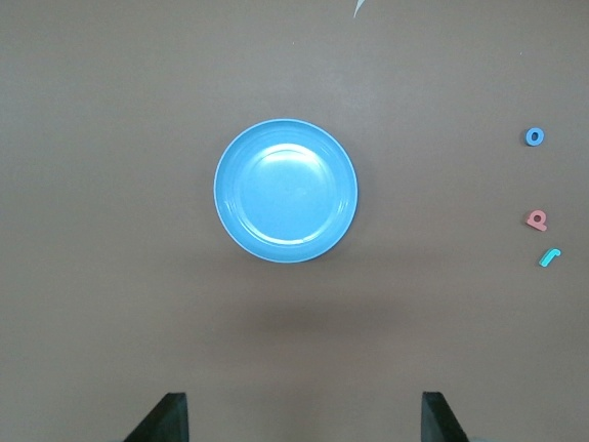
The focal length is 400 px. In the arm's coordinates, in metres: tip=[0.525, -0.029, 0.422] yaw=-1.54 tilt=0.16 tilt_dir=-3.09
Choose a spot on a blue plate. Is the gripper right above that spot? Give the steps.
Blue plate: at (285, 182)
Spot straight below the gripper: (322, 223)
Offset right in the image: about -0.050 m
Offset up in the image: about 0.060 m
Image right, in the arm's axes = (cos(yaw), sin(yaw)) = (cos(-1.54), sin(-1.54)) = (0.031, -1.000)
Image up, in the arm's axes = (-sin(yaw), cos(yaw)) = (1.000, 0.031)
Move = offset right * image right + offset up * image up = -0.050 * (0.031, -1.000) + 0.060 * (1.000, 0.031) = (0.058, 0.052) m
New position = tip + move = (0.525, -0.029) + (0.058, 0.052) = (0.583, 0.023) m
Distance to move = sqrt(0.058^2 + 0.052^2) = 0.078 m
Lined up (within 0.02 m)? 0.078 >= 0.02, so no
